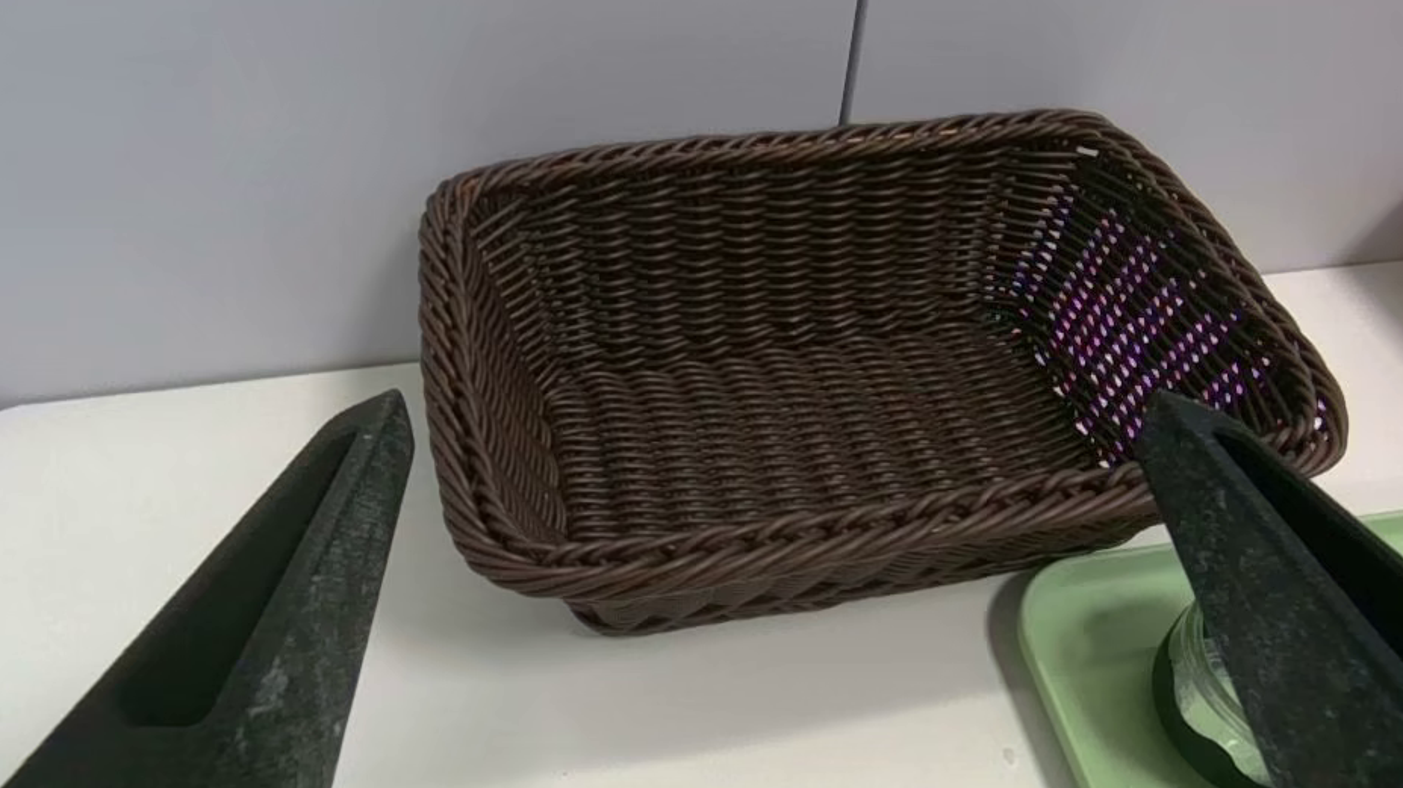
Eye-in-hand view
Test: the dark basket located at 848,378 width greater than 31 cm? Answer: No
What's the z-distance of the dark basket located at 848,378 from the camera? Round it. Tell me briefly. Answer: The dark basket located at 848,378 appears at a camera distance of 18 in.
